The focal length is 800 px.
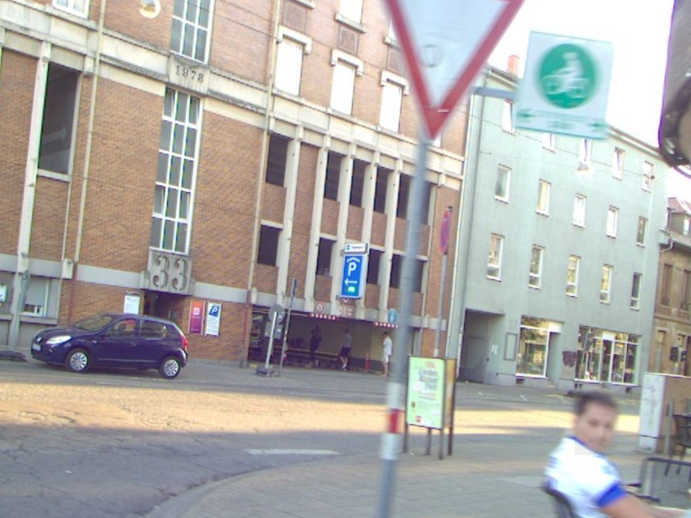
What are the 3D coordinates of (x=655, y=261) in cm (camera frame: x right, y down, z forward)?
(1765, 21, 4699)

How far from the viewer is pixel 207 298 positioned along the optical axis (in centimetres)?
2617

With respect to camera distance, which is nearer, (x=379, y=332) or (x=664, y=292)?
(x=379, y=332)

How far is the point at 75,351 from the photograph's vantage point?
18.7 meters

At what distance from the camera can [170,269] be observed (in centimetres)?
2496

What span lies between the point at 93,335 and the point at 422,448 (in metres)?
10.3

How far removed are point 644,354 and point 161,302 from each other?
30.7 metres

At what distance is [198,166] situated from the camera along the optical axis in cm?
2608

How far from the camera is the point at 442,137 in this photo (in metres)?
3.32

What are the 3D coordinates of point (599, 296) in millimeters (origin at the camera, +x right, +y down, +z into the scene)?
(13263, 1977, 42785)

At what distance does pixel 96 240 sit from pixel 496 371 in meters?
20.6

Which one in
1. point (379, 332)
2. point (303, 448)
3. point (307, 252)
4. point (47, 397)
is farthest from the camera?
point (379, 332)

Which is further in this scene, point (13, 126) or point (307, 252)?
point (307, 252)

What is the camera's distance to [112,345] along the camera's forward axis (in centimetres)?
1933

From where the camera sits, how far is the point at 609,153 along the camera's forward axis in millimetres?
3545

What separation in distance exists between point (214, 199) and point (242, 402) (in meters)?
12.4

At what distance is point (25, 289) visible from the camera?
1966cm

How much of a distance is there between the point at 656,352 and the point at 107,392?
40.7 metres

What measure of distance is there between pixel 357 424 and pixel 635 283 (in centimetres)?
3551

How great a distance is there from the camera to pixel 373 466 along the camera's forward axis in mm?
9128

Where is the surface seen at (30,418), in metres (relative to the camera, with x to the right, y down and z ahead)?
(-3.98, 1.92, 9.68)

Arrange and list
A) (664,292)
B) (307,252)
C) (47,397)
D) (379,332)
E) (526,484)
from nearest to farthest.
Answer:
1. (526,484)
2. (47,397)
3. (307,252)
4. (379,332)
5. (664,292)
